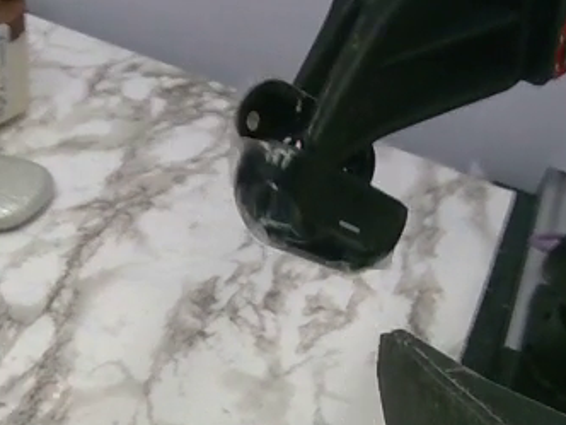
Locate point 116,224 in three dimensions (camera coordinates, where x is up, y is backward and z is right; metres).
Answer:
(-0.011, -0.591, -0.150)

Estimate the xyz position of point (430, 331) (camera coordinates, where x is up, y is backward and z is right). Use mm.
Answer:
(-98, -553, 119)

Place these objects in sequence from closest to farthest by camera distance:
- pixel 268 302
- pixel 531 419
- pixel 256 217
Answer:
pixel 531 419 → pixel 256 217 → pixel 268 302

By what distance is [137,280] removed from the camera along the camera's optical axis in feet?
1.78

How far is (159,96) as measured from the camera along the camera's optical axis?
2.531 ft

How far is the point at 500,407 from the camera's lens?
0.325 feet

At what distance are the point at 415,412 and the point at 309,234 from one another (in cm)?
7.7

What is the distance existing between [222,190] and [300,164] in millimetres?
475

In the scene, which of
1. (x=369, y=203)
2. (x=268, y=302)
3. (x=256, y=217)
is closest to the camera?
(x=256, y=217)

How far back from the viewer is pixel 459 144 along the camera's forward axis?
804 millimetres

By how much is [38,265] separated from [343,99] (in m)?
0.41

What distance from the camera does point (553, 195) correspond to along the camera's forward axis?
2.385ft

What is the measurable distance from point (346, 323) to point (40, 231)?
276 millimetres

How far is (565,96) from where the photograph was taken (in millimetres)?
730

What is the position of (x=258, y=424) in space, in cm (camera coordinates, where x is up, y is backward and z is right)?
(-14.8, -45.8, -1.7)

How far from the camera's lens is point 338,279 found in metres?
0.58

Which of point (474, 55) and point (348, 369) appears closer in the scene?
point (474, 55)

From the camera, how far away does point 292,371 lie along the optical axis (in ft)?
1.64

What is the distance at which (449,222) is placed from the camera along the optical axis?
67.0 cm

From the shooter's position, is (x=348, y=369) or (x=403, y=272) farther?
(x=403, y=272)

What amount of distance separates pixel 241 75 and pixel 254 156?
70.1 centimetres
